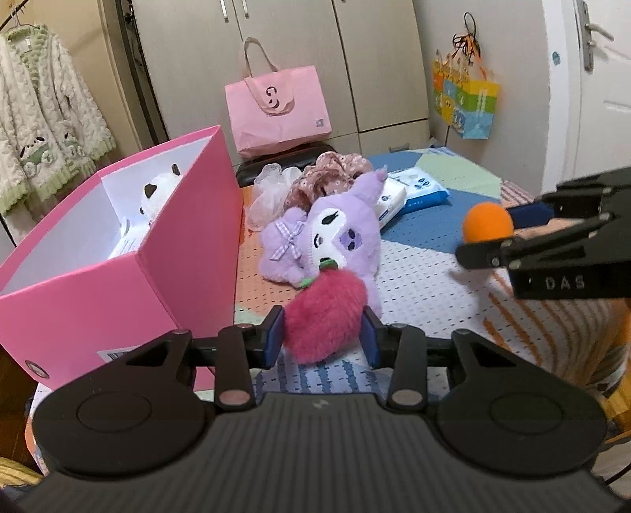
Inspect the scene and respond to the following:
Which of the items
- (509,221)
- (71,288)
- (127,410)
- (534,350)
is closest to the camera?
(127,410)

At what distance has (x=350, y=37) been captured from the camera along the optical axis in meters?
0.885

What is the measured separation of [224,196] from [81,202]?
208 millimetres

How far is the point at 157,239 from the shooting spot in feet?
0.403

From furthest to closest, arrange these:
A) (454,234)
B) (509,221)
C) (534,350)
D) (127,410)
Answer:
(454,234)
(509,221)
(534,350)
(127,410)

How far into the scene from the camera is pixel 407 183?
29.7 centimetres

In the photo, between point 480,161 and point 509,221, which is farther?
point 480,161

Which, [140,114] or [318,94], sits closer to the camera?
[318,94]

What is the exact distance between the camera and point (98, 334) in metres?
0.120

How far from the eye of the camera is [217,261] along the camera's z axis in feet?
0.689

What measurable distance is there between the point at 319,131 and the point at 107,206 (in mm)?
699

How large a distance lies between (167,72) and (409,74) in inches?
36.39

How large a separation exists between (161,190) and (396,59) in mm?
1053

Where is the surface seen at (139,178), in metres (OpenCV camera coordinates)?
(-0.246, -0.089, 0.342)

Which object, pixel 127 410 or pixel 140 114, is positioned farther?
pixel 140 114

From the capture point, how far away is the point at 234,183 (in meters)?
0.348

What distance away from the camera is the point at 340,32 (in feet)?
2.851

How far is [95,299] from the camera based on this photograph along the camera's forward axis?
10.8cm

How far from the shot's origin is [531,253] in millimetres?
121

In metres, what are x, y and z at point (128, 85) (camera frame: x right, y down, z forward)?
(-0.774, -0.645, 0.882)

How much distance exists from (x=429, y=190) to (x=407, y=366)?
0.785 feet

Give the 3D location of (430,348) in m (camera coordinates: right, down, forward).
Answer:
(0.039, 0.036, 0.092)

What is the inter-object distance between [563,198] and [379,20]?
42.92 inches
